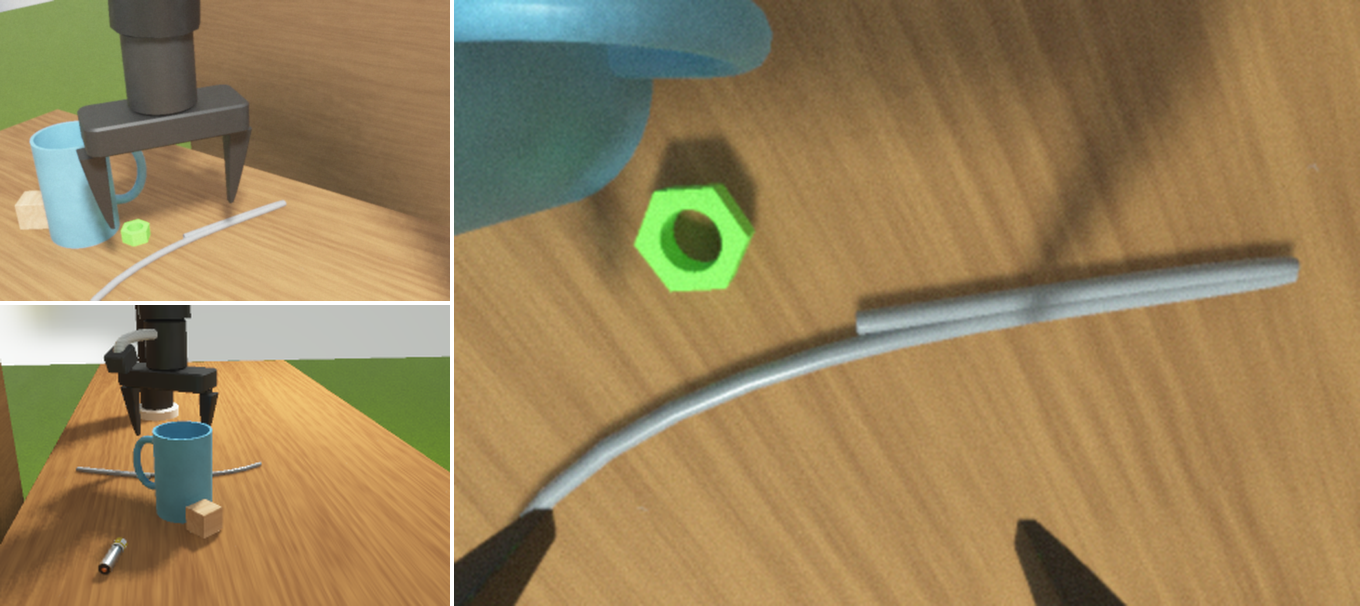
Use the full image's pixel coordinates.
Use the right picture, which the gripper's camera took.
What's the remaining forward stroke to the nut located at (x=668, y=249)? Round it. 2 inches
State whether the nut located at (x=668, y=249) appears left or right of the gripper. Left
